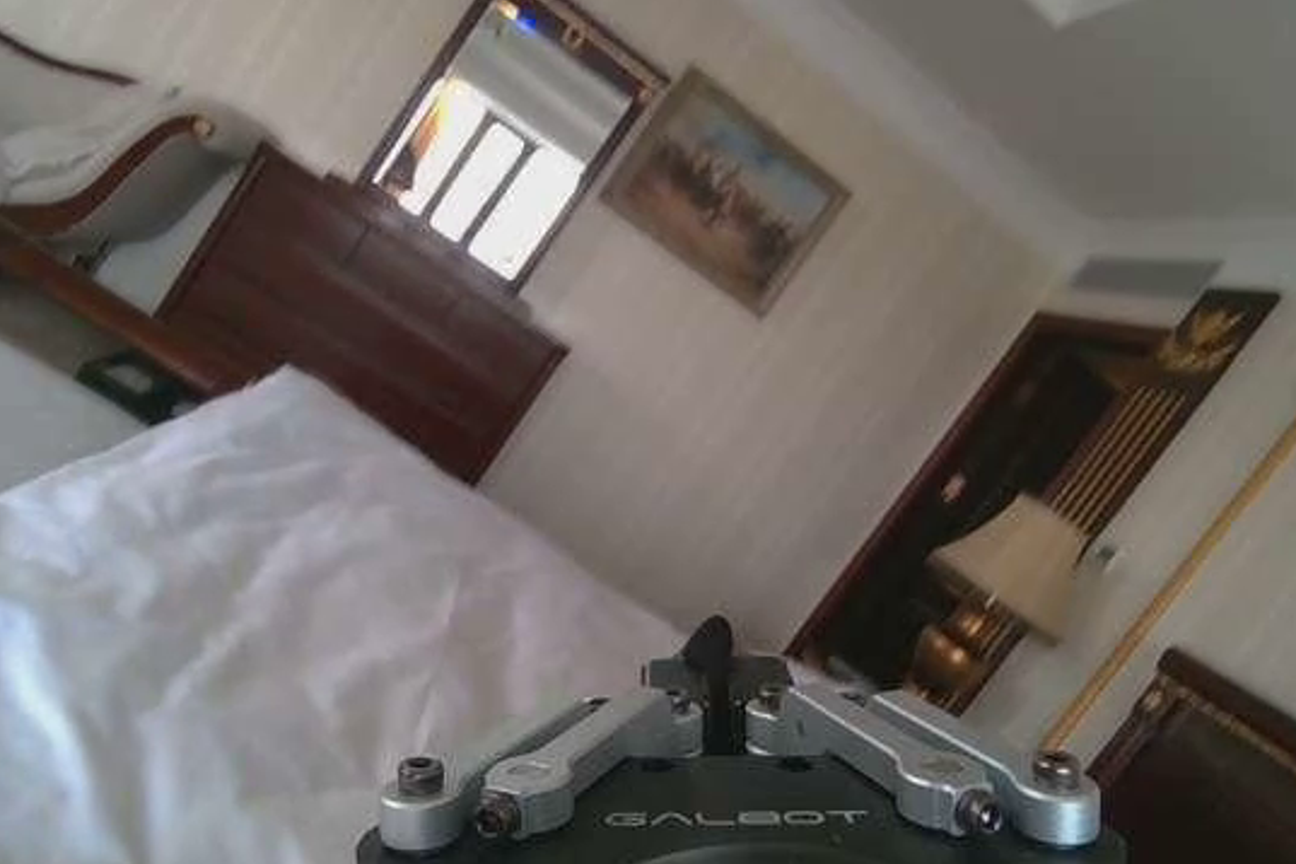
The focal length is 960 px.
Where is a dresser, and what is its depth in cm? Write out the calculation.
Location: (310, 276)
Opposite edges: (213, 222), (521, 416)
Size in pixels = sqrt((521 - 213)**2 + (416 - 222)**2) = 364 px
Actual size ~ 113.1 cm
Depth = focal length * actual size / size in pixels = 960 * 113.1 / 364 = 298.3 cm
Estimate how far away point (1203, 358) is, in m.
2.924
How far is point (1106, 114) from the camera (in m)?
3.030
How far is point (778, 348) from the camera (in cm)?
380.5
